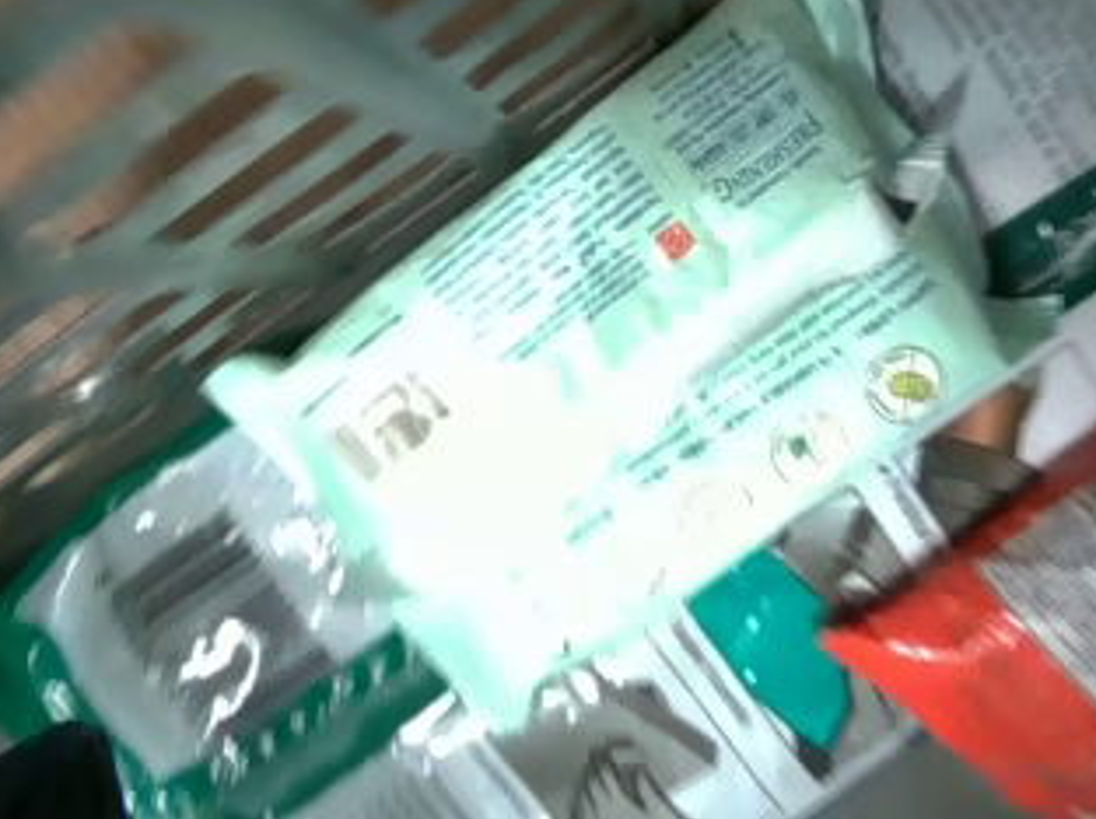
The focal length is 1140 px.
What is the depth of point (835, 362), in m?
0.19
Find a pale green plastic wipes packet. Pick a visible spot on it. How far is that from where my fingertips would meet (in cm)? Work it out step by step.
Where the fingertips would meet: at (613, 789), depth ≈ 9.5 cm
Pale green plastic wipes packet: at (674, 334), depth ≈ 19.0 cm
Ahead = object depth - fingertip depth = 19.0 - 9.5 = 9.5 cm
Right of the fingertips ≈ 0.9 cm
Down from the fingertips ≈ -4.3 cm
Total distance = sqrt(ahead^2 + right^2 + down^2) = sqrt(9.5^2 + 0.9^2 + (-4.3)^2) = 10.5 cm
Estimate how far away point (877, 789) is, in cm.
23.2
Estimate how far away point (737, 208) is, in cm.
18.5
